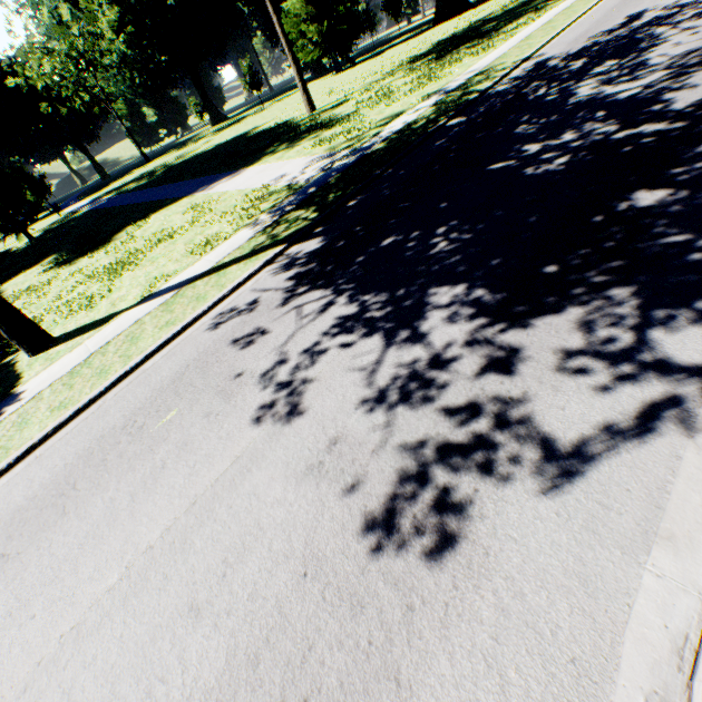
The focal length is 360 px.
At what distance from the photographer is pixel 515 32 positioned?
21.0 metres

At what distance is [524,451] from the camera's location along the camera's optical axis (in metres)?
3.47

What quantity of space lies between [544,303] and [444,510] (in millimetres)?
3088

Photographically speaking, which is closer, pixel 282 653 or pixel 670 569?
pixel 670 569

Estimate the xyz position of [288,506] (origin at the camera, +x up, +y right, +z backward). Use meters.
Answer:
(-1.72, -0.70, -3.94)

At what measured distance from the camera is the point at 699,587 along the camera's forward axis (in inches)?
94.9

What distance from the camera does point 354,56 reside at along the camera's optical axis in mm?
68613

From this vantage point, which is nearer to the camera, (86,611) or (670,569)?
(670,569)

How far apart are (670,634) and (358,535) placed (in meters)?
2.31

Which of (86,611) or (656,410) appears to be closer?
(656,410)

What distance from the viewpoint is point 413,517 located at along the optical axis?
134 inches

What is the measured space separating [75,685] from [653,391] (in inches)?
244

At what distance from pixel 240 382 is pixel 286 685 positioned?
4018 millimetres

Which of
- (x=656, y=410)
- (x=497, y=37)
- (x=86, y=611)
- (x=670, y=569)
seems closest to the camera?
(x=670, y=569)

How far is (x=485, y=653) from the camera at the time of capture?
2.54 m

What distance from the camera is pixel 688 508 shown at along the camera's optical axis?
8.95ft

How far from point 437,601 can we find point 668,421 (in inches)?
102

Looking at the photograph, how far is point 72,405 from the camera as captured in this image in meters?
7.28

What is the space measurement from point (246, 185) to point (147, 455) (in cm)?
1547

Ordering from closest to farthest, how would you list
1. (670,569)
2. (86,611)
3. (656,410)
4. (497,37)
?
(670,569) → (656,410) → (86,611) → (497,37)

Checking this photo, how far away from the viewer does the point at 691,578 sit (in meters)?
2.45

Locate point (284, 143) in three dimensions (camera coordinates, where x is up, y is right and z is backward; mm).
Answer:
(13196, -4221, -22680)

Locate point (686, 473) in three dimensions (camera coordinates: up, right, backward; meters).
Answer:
(-0.99, 2.73, -2.89)
